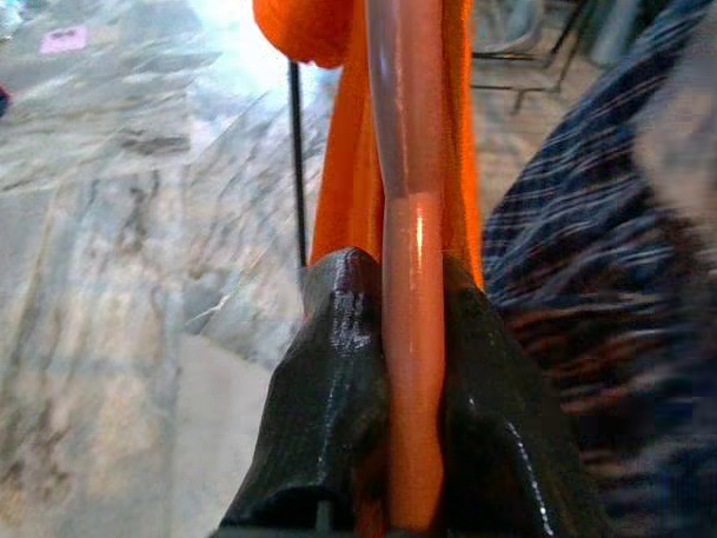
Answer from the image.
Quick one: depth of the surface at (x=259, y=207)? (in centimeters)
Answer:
102 centimeters
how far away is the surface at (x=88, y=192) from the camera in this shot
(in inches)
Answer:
41 inches
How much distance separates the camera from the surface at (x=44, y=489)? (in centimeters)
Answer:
72 centimeters
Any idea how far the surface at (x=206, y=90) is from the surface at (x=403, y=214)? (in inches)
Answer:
53 inches
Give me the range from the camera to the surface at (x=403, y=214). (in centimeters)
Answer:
7 centimeters
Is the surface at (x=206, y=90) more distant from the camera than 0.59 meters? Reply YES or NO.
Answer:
YES
